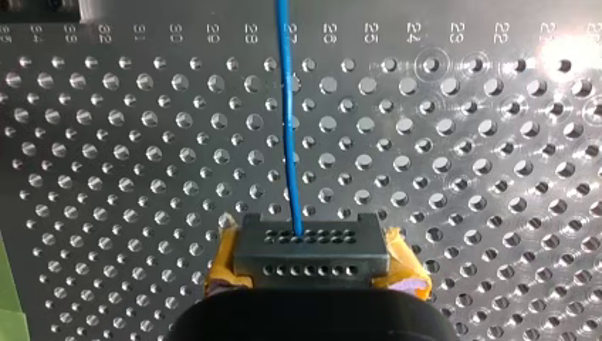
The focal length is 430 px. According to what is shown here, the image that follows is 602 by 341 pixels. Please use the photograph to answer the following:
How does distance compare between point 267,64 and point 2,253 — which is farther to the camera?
point 2,253

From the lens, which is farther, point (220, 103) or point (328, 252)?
point (220, 103)

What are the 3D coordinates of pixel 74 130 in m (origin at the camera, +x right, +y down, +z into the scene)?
(-0.132, -0.030, 0.249)

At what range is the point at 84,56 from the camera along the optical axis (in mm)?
233

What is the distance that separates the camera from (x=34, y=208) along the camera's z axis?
0.271m

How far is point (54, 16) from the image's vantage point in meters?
0.222

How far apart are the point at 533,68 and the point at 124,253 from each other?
0.830ft

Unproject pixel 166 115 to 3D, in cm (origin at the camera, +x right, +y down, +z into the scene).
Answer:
(-7.6, -3.7, 23.8)

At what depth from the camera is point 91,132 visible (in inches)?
9.77

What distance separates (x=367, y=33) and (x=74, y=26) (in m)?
0.154

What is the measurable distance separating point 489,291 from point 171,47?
221 mm

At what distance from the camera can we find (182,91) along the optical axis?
9.13 inches

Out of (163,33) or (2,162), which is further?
(2,162)

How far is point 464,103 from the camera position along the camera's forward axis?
213mm

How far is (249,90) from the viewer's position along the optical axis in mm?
227

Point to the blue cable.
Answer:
[287, 128]

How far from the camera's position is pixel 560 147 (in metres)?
0.213

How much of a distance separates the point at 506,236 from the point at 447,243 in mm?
31
